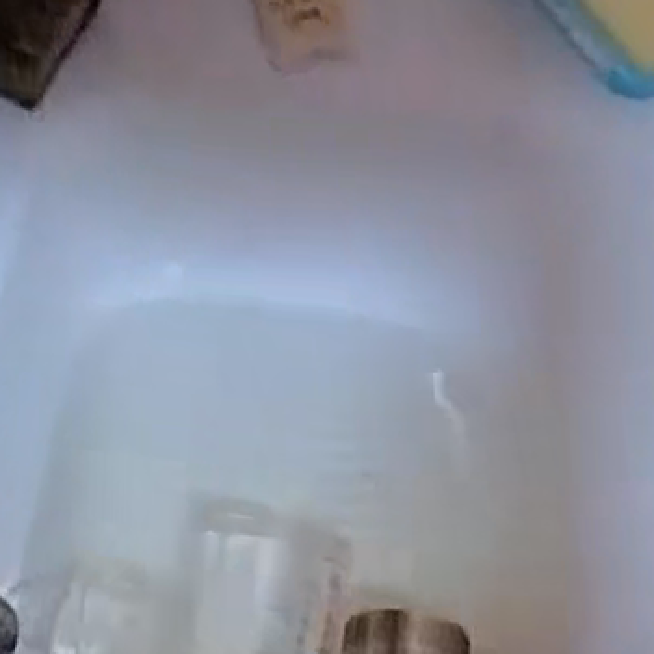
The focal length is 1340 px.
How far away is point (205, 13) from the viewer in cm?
55.0

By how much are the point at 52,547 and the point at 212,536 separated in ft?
0.226

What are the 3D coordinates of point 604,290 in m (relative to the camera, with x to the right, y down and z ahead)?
(0.116, -0.015, 0.575)

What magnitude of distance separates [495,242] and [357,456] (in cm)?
11.0

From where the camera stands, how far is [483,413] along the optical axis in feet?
1.919

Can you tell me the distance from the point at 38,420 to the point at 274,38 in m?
0.190

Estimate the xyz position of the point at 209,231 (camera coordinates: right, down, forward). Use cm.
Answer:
(-5.1, -4.1, 57.5)

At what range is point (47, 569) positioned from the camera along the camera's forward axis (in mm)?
548

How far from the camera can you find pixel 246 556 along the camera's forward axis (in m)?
0.566

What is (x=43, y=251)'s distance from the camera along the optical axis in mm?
563

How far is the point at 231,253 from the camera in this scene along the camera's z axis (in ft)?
1.900

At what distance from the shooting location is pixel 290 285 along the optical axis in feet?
1.914

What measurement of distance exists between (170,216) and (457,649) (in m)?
0.214

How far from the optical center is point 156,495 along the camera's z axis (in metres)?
0.577

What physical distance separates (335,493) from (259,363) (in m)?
0.066

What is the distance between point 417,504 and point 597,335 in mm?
105

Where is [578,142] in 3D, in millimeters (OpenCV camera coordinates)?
(103, -76, 562)

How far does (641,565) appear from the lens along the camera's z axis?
563mm
